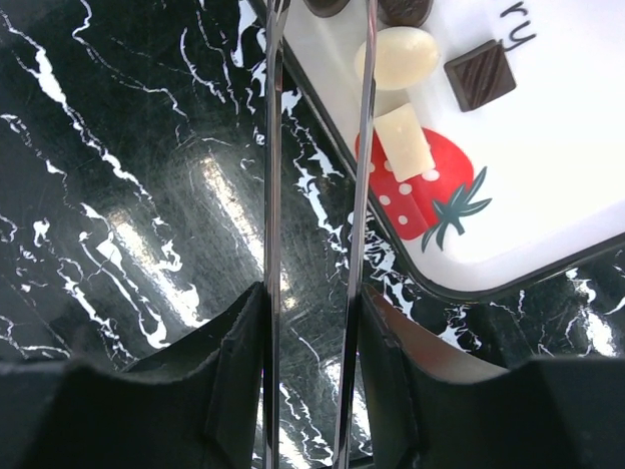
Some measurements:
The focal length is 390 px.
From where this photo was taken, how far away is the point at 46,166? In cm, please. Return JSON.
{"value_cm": 24.4}
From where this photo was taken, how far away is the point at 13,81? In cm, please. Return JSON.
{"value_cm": 22.4}
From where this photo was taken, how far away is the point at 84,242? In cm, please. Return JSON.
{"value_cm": 26.5}
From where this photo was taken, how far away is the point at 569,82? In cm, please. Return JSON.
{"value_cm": 19.6}
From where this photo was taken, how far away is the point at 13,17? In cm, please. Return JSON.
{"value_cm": 21.0}
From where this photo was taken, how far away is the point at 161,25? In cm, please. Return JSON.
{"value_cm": 20.5}
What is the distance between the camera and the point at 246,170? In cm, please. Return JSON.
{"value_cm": 23.5}
